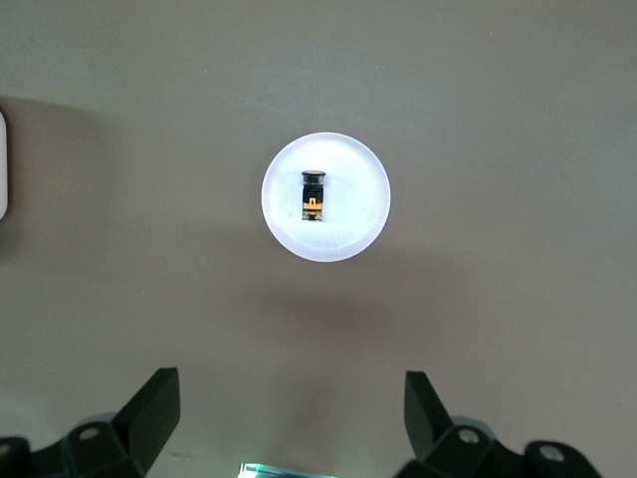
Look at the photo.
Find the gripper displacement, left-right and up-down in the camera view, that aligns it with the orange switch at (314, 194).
right 0.005m and up 0.080m
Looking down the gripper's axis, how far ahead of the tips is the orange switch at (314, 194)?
roughly 0.381m
